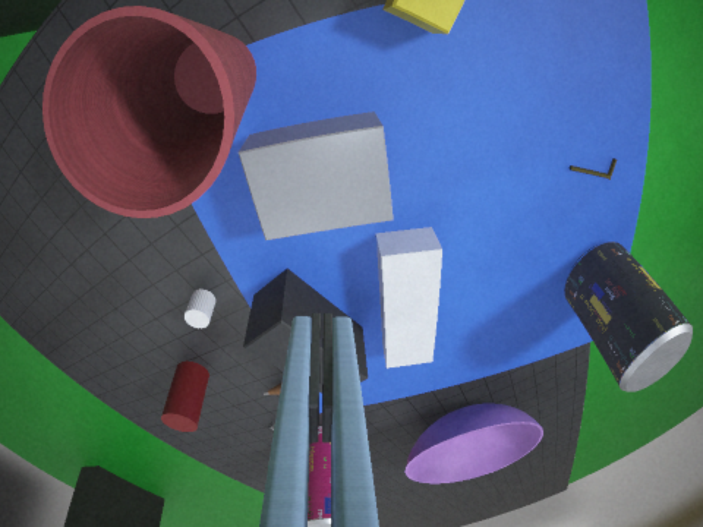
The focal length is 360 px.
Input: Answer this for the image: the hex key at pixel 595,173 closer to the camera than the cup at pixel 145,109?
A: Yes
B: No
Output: B
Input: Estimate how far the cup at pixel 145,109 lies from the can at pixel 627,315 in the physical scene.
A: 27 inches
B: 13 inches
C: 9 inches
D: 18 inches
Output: B
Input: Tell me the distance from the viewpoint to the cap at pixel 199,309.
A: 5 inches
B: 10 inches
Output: B
